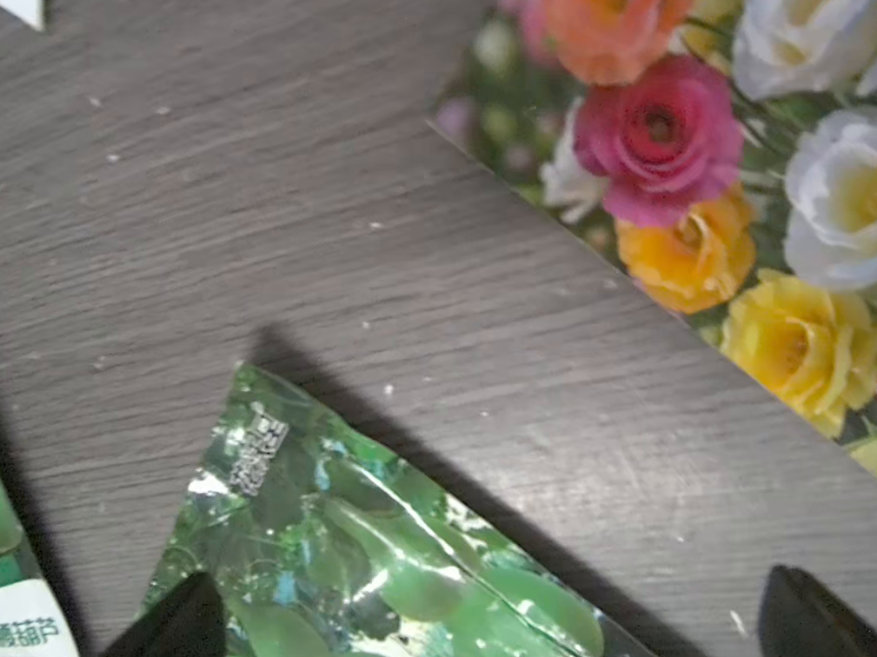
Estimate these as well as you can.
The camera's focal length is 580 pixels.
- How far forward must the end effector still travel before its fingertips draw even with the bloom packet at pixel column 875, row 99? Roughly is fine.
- Around 5 cm
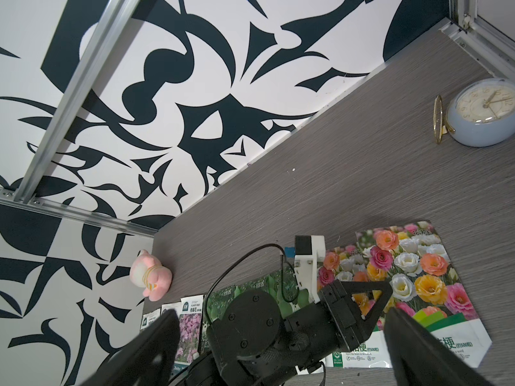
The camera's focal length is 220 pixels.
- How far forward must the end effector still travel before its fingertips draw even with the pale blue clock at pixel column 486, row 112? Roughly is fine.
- Around 25 cm
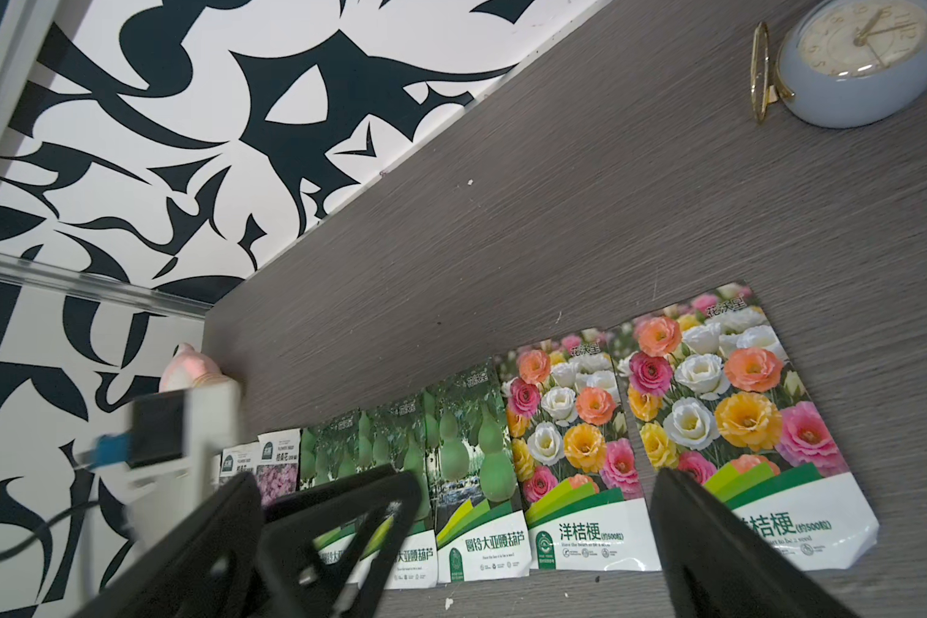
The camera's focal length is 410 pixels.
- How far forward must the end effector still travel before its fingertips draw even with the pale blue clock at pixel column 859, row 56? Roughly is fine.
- Around 24 cm
